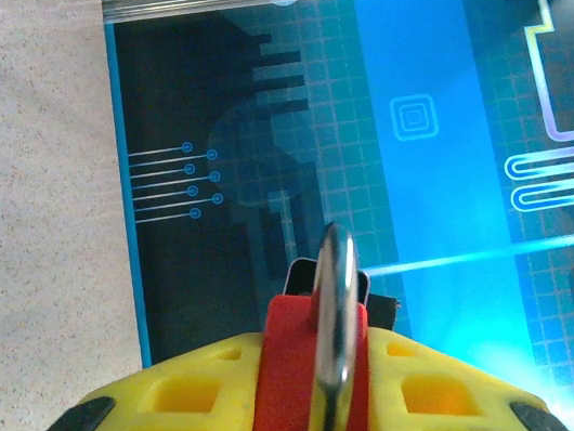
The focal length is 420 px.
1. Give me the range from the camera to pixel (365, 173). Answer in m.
0.695 meters
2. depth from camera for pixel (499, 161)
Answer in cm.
68.9 centimeters
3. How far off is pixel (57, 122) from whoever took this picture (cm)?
46.2 centimeters
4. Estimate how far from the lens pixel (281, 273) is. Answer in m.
0.685 meters
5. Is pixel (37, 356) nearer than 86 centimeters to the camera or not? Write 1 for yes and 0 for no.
1
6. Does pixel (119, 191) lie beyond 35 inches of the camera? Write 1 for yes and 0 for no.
0
